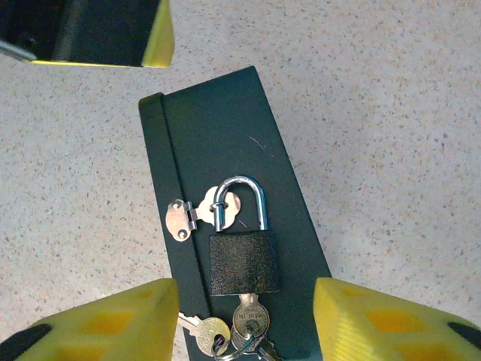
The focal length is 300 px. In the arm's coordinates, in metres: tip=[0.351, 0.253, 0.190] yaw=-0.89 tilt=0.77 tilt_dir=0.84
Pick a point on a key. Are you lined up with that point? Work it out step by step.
Key: at (251, 320)
Spot straight below the gripper: (260, 287)
Error right in the image ≈ -0.005 m
Error up in the image ≈ -0.015 m
Image right, in the arm's axes = (cos(yaw), sin(yaw)) = (cos(-0.89), sin(-0.89)) = (0.629, -0.777)
Image up, in the arm's axes = (-sin(yaw), cos(yaw)) = (0.777, 0.629)
Move = error right · image right + error up · image up = -0.005 · (0.629, -0.777) + (-0.015) · (0.777, 0.629) = (-0.015, -0.006) m
New position = tip + move = (0.351, 0.253) + (-0.015, -0.006) = (0.336, 0.247) m
Length of the move = √((-0.015)² + (-0.006)²) = 0.016 m
Lined up (within 0.02 m)? 0.016 < 0.02, so yes
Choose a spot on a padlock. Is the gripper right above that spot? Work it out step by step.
Padlock: at (239, 259)
Spot straight below the gripper: (260, 287)
Error right in the image ≈ -0.010 m
Error up in the image ≈ 0.012 m
Image right, in the arm's axes = (cos(yaw), sin(yaw)) = (cos(-0.89), sin(-0.89)) = (0.629, -0.777)
Image up, in the arm's axes = (-sin(yaw), cos(yaw)) = (0.777, 0.629)
Move = error right · image right + error up · image up = -0.010 · (0.629, -0.777) + 0.012 · (0.777, 0.629) = (0.003, 0.015) m
New position = tip + move = (0.351, 0.253) + (0.003, 0.015) = (0.354, 0.268) m
Length of the move = √(0.003² + 0.015²) = 0.015 m
Lined up (within 0.02 m)? 0.015 < 0.02, so yes
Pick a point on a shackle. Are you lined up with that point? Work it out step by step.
Shackle: at (259, 199)
Spot straight below the gripper: (260, 287)
Error right in the image ≈ 0.000 m
Error up in the image ≈ 0.043 m
Image right, in the arm's axes = (cos(yaw), sin(yaw)) = (cos(-0.89), sin(-0.89)) = (0.629, -0.777)
Image up, in the arm's axes = (-sin(yaw), cos(yaw)) = (0.777, 0.629)
Move = error right · image right + error up · image up = 0.000 · (0.629, -0.777) + 0.043 · (0.777, 0.629) = (0.033, 0.027) m
New position = tip + move = (0.351, 0.253) + (0.033, 0.027) = (0.384, 0.280) m
Length of the move = √(0.033² + 0.027²) = 0.043 m
Lined up (within 0.02 m)? 0.043 ≥ 0.02, so no
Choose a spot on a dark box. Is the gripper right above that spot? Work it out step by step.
Dark box: at (225, 128)
Spot straight below the gripper: (260, 287)
Error right in the image ≈ -0.019 m
Error up in the image ≈ 0.088 m
Image right, in the arm's axes = (cos(yaw), sin(yaw)) = (cos(-0.89), sin(-0.89)) = (0.629, -0.777)
Image up, in the arm's axes = (-sin(yaw), cos(yaw)) = (0.777, 0.629)
Move = error right · image right + error up · image up = -0.019 · (0.629, -0.777) + 0.088 · (0.777, 0.629) = (0.056, 0.070) m
New position = tip + move = (0.351, 0.253) + (0.056, 0.070) = (0.407, 0.323) m
Length of the move = √(0.056² + 0.070²) = 0.090 m
Lined up (within 0.02 m)? 0.090 ≥ 0.02, so no
